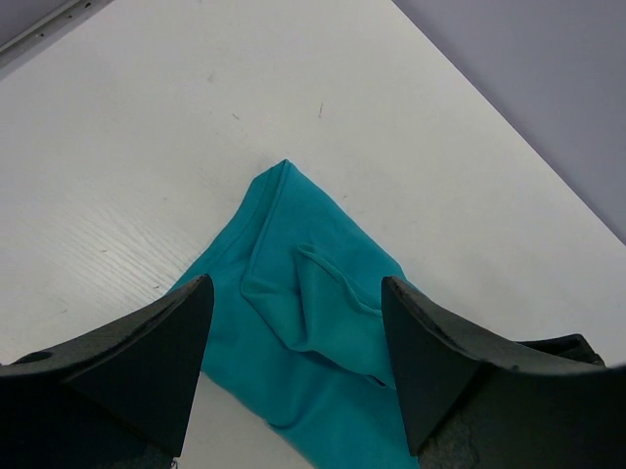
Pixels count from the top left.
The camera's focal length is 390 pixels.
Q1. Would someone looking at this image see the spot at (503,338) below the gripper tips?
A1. yes

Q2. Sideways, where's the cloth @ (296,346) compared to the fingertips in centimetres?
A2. left 0.6

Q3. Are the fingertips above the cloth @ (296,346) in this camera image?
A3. yes

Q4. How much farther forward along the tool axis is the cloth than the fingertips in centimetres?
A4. 4.0

